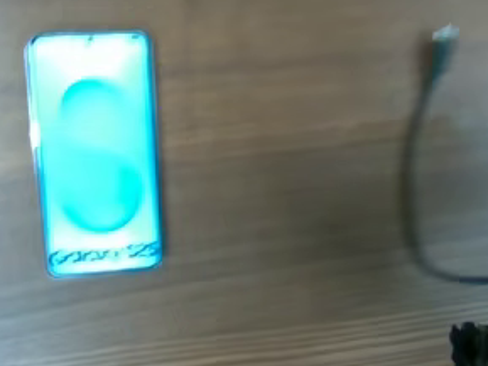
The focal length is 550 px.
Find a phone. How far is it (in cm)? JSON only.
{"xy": [90, 75], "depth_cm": 32.2}
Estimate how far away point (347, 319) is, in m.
0.38
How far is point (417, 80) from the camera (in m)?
0.36
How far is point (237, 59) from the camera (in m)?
0.34
